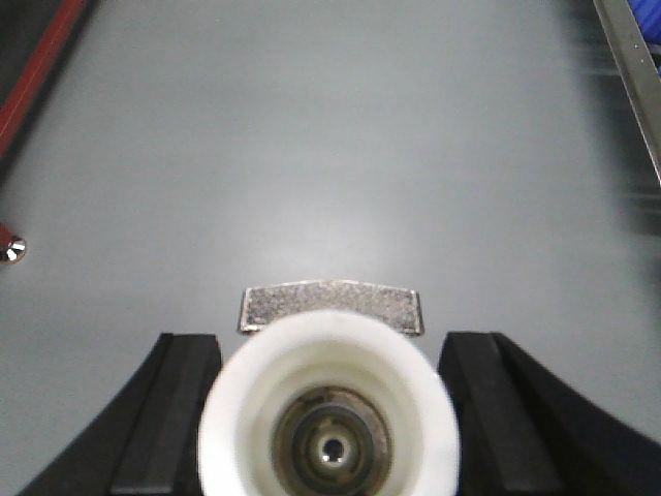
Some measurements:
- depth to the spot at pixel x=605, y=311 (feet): 4
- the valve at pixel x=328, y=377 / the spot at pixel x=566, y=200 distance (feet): 5
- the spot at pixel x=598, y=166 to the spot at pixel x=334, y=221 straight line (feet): 3
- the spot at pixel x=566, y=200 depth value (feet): 5
